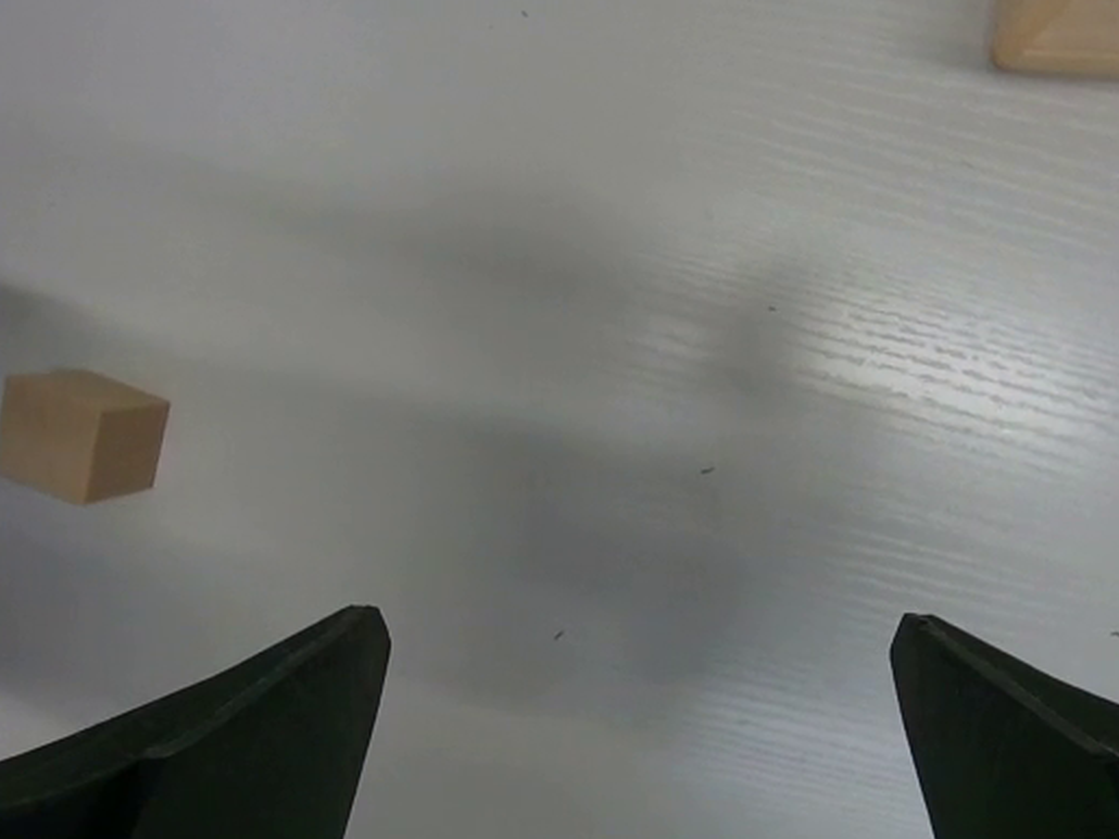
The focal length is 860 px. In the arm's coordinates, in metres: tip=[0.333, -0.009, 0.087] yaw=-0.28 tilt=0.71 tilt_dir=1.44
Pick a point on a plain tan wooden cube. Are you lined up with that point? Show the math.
Plain tan wooden cube: at (79, 433)
Going straight down, the gripper lands at: (681, 535)
Error right in the picture ≈ -0.165 m
Error up in the picture ≈ 0.032 m
Picture right, in the arm's axes = (cos(yaw), sin(yaw)) = (cos(-0.28), sin(-0.28)) = (0.961, -0.276)
Picture up, in the arm's axes = (-sin(yaw), cos(yaw)) = (0.276, 0.961)
Move = error right · picture right + error up · picture up = -0.165 · (0.961, -0.276) + 0.032 · (0.276, 0.961) = (-0.150, 0.076) m
New position = tip + move = (0.333, -0.009) + (-0.150, 0.076) = (0.183, 0.067) m
Length of the move = √((-0.150)² + 0.076²) = 0.168 m
Lined up (within 0.02 m)? 0.168 ≥ 0.02, so no
